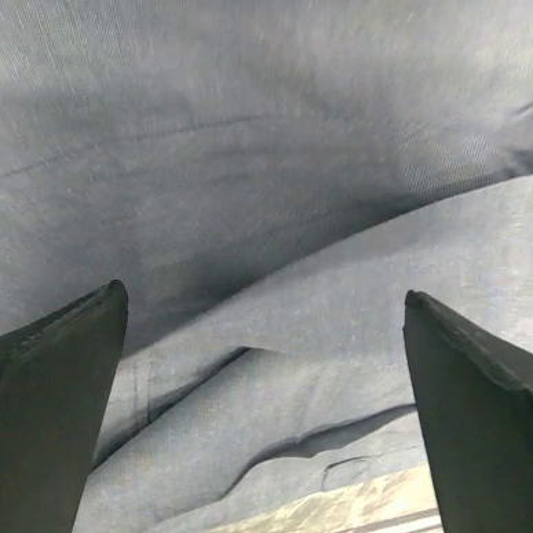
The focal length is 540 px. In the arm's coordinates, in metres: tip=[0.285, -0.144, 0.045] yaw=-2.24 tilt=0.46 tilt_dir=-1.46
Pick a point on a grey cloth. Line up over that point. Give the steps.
Grey cloth: at (168, 99)
Where the gripper would land: (232, 236)
Error right in the picture ≈ -0.016 m
Error up in the picture ≈ 0.047 m
Picture right, in the arm's axes = (cos(yaw), sin(yaw)) = (cos(-2.24), sin(-2.24)) = (-0.620, -0.784)
Picture up, in the arm's axes = (-sin(yaw), cos(yaw)) = (0.784, -0.620)
Move = error right · picture right + error up · picture up = -0.016 · (-0.620, -0.784) + 0.047 · (0.784, -0.620) = (0.047, -0.017) m
New position = tip + move = (0.285, -0.144) + (0.047, -0.017) = (0.332, -0.161) m
Length of the move = √(0.047² + (-0.017)²) = 0.050 m
Lined up before the move (within 0.02 m)? 0.050 ≥ 0.02, so no
